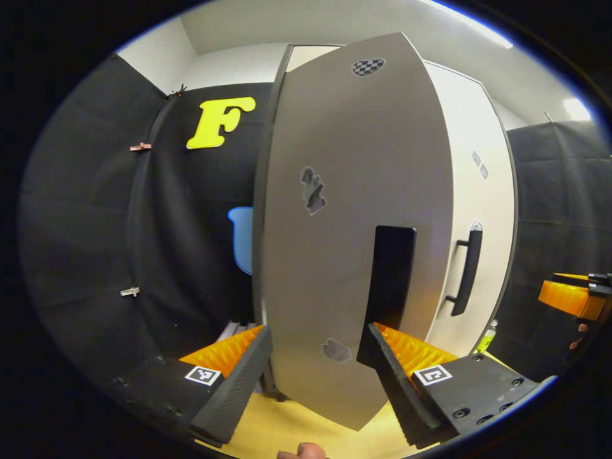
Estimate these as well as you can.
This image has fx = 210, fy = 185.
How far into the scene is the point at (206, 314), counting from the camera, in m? Approximately 0.792 metres.
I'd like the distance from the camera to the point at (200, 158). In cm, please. I'd estimate 75.5 centimetres.
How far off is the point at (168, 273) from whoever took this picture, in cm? The point at (168, 273) sits about 74.4 centimetres away.
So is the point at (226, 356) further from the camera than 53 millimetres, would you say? yep
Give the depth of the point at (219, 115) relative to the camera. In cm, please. Roughly 75.2 centimetres.
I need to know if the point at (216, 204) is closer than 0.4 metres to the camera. nope
